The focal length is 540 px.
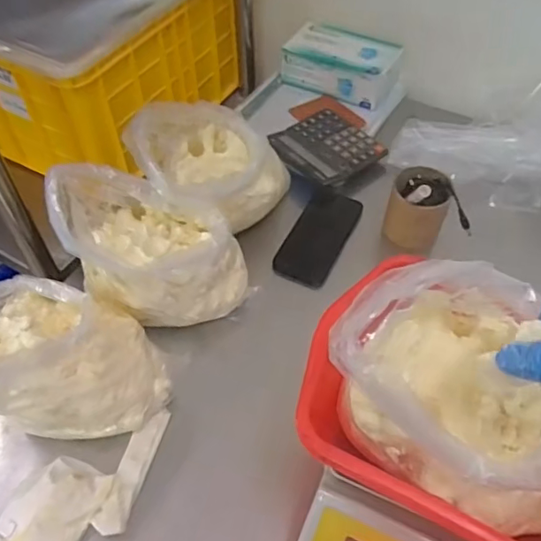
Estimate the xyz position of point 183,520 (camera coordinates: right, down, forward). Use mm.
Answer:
(-93, 265, 565)

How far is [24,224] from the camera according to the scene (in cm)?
75.9

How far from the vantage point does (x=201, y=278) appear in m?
0.64

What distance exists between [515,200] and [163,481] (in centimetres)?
66.0

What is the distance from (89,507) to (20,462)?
0.12 meters

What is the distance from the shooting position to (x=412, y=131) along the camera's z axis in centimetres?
85.9

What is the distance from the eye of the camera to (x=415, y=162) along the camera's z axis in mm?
871

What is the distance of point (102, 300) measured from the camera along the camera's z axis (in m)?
0.64

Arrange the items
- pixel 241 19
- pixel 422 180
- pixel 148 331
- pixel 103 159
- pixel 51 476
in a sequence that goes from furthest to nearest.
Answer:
1. pixel 241 19
2. pixel 103 159
3. pixel 422 180
4. pixel 148 331
5. pixel 51 476

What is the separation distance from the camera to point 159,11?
87.6 centimetres

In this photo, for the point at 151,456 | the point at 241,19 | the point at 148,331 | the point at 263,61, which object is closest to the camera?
the point at 151,456

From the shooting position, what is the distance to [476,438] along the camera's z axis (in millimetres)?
406

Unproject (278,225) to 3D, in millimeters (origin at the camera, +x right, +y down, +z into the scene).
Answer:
(11, -69, 828)

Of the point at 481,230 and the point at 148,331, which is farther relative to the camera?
the point at 481,230

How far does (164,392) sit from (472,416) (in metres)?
0.35

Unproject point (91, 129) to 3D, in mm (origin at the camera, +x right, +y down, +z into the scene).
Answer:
(-295, -232, 873)

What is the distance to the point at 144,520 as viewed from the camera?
1.847 feet

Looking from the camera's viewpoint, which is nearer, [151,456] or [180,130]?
[151,456]

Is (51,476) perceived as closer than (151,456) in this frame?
Yes

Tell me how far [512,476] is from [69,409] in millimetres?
407

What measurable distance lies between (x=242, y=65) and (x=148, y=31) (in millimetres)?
311

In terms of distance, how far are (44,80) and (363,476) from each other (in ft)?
2.46

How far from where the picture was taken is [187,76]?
40.27 inches
